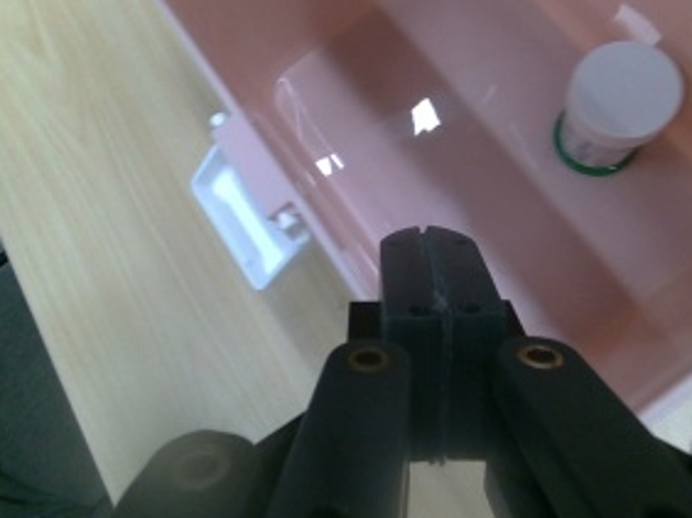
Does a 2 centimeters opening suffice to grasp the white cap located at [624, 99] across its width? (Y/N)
N.
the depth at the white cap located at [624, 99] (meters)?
Approx. 0.201 meters.
